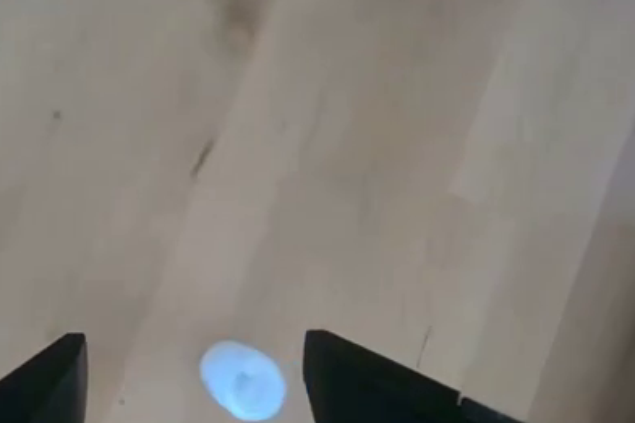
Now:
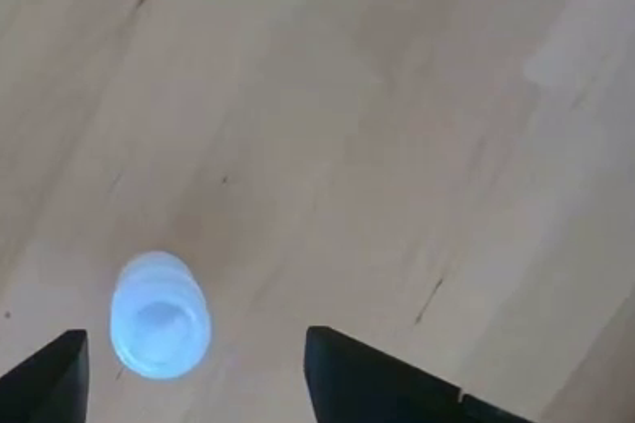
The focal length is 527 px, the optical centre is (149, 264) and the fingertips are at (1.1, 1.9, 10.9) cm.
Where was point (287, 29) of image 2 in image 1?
[293, 181]
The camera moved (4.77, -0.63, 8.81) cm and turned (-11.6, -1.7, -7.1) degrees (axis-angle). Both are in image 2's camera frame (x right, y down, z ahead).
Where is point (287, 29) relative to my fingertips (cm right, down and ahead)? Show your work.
Match in image 1: (293, 181)
Lens distortion: small
Corrected for the turn = (293, 181) rotated by (11.6, 1.7, 7.1) degrees = (334, 87)
Shift in y = 87 - 29 = 58 px
Pixels from centre = 87 - 264 = -177 px
Depth = (focal length · move down - pixels from centre · move ahead) / shift = (527 · (-0.63) - (-177) · 8.81) / 58 = (-332.01 - (-1559.37)) / 58 = 1227.36 / 58 = 21.2 cm
Right of the camera = (x - centre x) · depth / focal length = (287 - 149) · 21.2 / 527 = 5.6 cm
Down from the camera = (y - centre y) · depth / focal length = (29 - 264) · 21.2 / 527 = -9.5 cm
Offset = (right, down, depth) - fingertips = (5.6, -9.5, 21.2) - (1.1, 1.9, 10.9) = (4.5, -11.4, 10.3) cm
Is that point where the fingertips would close? no
